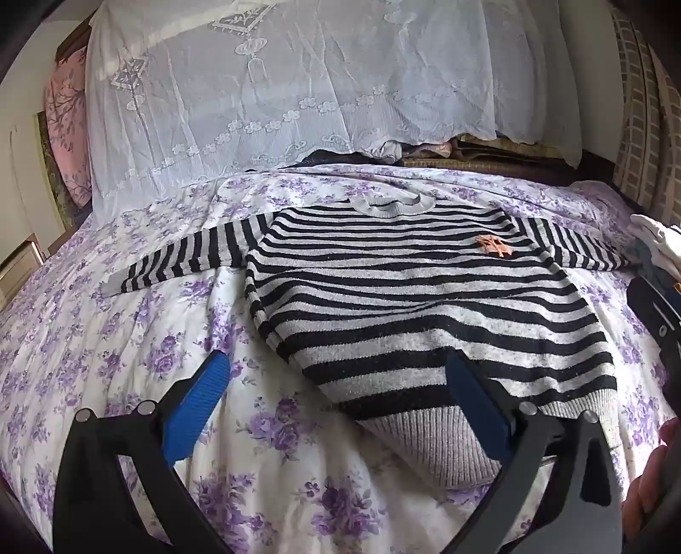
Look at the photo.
Find the distance between the spot at (352, 411) and the camera. Tell me briefly.

Depth: 14.1 centimeters.

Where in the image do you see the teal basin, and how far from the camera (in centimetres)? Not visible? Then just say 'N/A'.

N/A

Where in the image can you see a black-and-grey striped sweater? Not visible? Then just say 'N/A'.

(404, 294)

Locate a small orange emblem and estimate the distance from the camera (centimetres). Not visible? Then just say 'N/A'.

(494, 246), 31.3 centimeters

how far away is the spot at (329, 480) from the floral bedspread at (128, 362)
Tell me briefly. Not visible? Then just say 'N/A'.

About 21.7 centimeters, straight-line.

